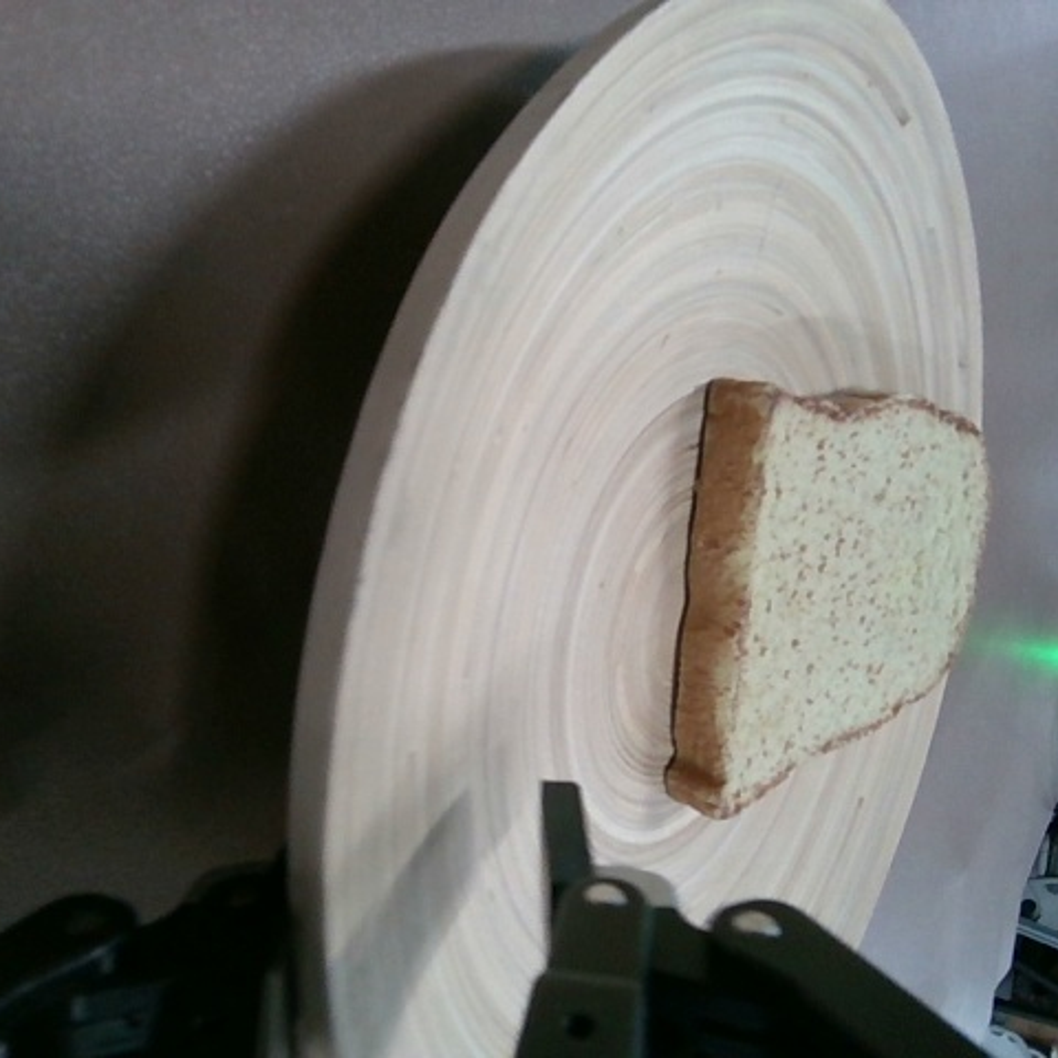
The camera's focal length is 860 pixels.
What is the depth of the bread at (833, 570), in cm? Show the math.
Real size ≈ 10.6 cm
Edges: (815, 751), (851, 396)
Apparent size = √((851 - 815)² + (751 - 396)²) = 357 px
Depth = focal length · real size / apparent size = 860 · 10.6 / 357 = 25.5 cm
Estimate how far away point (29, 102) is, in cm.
11.2
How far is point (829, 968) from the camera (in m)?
0.102
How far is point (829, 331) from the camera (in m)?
0.249
